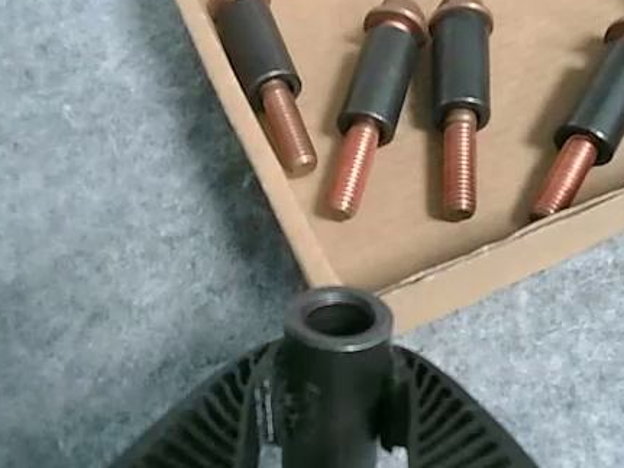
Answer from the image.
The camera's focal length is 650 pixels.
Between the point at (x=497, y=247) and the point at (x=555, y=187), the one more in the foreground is the point at (x=497, y=247).
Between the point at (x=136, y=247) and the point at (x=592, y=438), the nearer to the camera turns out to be the point at (x=592, y=438).
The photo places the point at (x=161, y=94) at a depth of 22 centimetres.
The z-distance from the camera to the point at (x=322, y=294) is 12 centimetres.
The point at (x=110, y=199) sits 20 centimetres from the camera.
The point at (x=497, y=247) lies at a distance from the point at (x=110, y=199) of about 12 centimetres.
